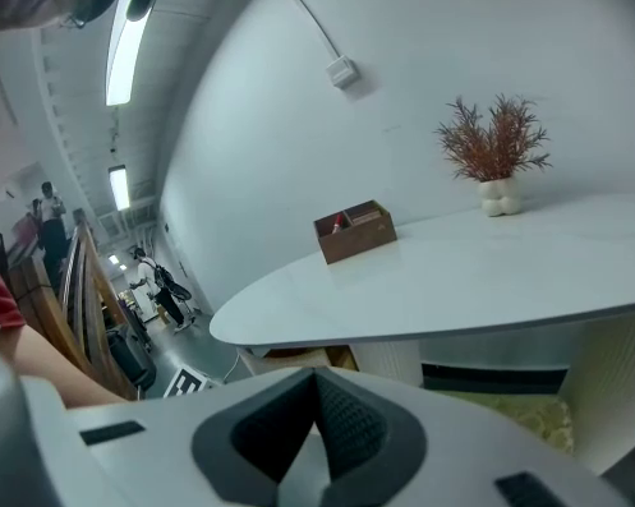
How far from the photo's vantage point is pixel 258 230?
3.980 feet

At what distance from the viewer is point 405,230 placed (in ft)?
1.831

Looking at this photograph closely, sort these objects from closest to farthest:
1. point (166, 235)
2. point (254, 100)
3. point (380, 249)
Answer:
point (380, 249)
point (254, 100)
point (166, 235)

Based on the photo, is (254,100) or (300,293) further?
(254,100)

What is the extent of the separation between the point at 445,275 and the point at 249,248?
1319 mm

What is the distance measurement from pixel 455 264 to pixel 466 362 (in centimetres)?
74.7

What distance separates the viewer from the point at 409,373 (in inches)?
15.73

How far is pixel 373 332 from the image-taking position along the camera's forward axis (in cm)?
17.9

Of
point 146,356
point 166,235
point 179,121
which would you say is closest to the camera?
point 179,121

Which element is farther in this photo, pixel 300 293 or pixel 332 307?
pixel 300 293

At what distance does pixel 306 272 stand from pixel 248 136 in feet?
3.012

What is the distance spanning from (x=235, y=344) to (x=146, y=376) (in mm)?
2324

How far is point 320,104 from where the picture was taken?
26.37 inches

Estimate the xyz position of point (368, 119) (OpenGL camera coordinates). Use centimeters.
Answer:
(17.8, 46.8, -59.4)

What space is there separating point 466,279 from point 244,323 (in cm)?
34.9

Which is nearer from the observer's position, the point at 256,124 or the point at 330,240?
the point at 330,240

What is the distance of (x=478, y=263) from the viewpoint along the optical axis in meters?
0.216

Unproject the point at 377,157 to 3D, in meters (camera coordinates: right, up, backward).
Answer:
(0.211, 0.339, -0.633)

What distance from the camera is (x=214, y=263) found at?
195.6 cm

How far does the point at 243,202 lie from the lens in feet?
3.960

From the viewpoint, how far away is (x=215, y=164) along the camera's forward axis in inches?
49.59

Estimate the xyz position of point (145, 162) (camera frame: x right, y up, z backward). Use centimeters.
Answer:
(-251.3, 139.8, -212.8)

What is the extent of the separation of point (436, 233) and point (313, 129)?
0.632 meters
